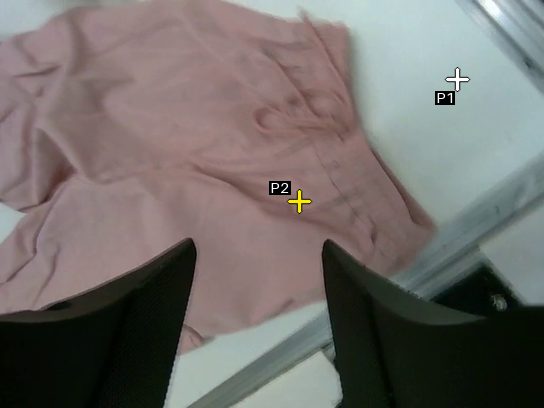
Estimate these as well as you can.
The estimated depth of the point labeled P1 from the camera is 30cm.
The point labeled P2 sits 36cm from the camera.
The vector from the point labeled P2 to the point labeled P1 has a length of 19cm.
